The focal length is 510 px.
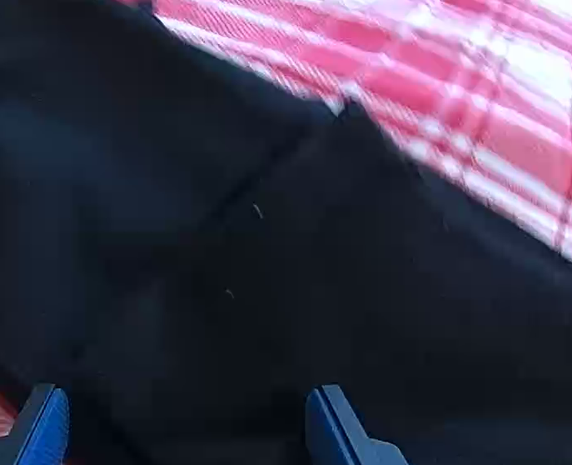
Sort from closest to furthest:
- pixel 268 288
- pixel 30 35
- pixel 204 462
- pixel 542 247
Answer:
pixel 204 462 < pixel 268 288 < pixel 542 247 < pixel 30 35

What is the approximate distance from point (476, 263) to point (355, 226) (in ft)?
0.128

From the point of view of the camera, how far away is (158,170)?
0.168 m

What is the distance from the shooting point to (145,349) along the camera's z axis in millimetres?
129

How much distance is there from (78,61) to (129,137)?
55 mm

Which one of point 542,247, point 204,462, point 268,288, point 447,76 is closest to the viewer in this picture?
point 204,462

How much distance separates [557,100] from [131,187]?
0.232 metres

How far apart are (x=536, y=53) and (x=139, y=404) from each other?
30.5 cm

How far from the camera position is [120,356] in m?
0.127

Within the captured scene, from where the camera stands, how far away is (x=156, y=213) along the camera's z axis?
157 mm

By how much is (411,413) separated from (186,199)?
0.094 meters

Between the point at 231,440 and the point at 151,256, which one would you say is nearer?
the point at 231,440

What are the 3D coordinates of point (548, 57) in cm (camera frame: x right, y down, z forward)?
(17.5, -11.2, 28.9)

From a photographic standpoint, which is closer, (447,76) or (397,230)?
(397,230)

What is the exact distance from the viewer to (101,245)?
148 millimetres

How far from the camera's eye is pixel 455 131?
0.211 metres

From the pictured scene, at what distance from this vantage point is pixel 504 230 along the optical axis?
0.162 meters

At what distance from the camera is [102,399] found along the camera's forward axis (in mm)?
121

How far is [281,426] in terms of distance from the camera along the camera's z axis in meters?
0.121

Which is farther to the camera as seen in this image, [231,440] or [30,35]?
[30,35]

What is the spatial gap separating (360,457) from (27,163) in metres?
0.147

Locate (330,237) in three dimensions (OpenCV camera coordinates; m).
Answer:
(0.013, 0.001, 0.147)

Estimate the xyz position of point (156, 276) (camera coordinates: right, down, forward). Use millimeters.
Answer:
(-37, 13, 143)
